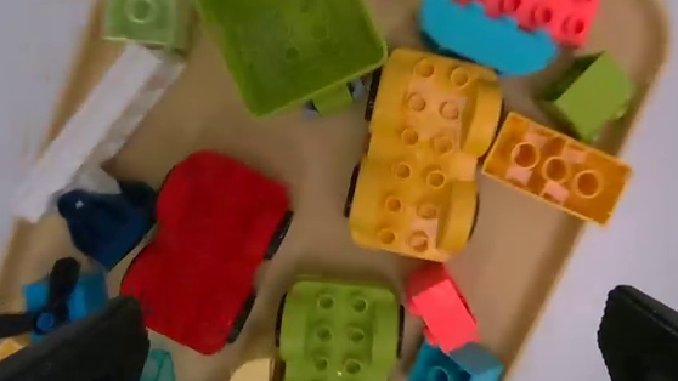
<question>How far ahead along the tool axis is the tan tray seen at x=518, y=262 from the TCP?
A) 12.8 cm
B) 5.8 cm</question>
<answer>A)</answer>
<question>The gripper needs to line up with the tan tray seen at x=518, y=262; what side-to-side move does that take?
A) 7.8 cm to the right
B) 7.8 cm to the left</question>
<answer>A)</answer>
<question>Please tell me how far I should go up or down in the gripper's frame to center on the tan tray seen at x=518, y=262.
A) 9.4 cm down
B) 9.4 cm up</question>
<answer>A)</answer>
